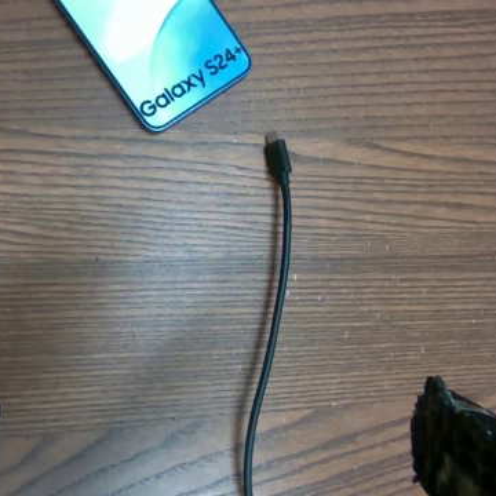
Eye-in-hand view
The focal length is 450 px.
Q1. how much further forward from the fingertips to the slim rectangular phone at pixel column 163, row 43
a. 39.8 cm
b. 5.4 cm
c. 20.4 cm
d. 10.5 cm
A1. c

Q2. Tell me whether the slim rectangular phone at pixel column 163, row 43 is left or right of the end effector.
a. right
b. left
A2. b

